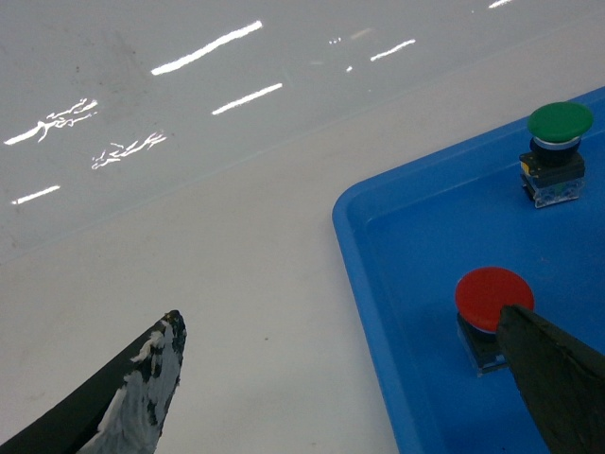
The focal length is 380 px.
- Figure out the distance from the fingertips to the red button at 494,299.
- 12.8 cm
- Would a move to the left bring the gripper in line with the green-capped button at 561,124?
- nope
- Robot, how far forward along the gripper's pointing direction is the green-capped button at 561,124 from your fingertips?
- 17.9 cm
- In the wrist cam, what up/down offset separates the end effector's pointing axis from the green-capped button at 561,124?
- 0.8 cm up
